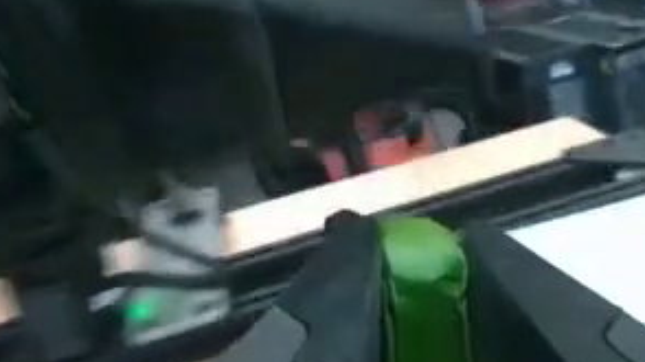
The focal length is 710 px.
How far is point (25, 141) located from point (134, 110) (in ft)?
0.102

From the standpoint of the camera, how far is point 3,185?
15.2cm

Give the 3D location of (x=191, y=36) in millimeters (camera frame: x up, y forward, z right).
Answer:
(25, 121, -22)

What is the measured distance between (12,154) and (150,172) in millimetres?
31

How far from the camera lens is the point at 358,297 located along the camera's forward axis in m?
0.079

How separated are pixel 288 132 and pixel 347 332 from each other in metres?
0.061

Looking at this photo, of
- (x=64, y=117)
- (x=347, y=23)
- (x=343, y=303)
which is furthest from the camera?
(x=64, y=117)

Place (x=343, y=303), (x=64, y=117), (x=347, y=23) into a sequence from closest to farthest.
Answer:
(x=343, y=303) → (x=347, y=23) → (x=64, y=117)

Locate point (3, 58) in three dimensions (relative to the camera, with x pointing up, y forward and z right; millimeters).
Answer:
(22, 131, -58)

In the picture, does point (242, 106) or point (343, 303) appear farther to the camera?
point (242, 106)

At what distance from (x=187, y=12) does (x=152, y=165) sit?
38 mm

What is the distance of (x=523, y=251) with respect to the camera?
0.094 metres

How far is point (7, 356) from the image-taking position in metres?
0.404

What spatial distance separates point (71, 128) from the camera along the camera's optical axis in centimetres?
13.5

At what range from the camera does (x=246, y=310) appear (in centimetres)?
39.3

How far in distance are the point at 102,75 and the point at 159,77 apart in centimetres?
1.1

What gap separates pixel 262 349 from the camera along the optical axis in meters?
0.068

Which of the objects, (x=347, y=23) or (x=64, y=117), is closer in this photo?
(x=347, y=23)

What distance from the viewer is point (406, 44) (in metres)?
0.107

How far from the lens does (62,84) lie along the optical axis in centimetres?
13.1

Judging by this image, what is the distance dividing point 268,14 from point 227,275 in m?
0.321

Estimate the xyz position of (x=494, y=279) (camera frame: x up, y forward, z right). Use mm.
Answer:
(-12, 87, 21)
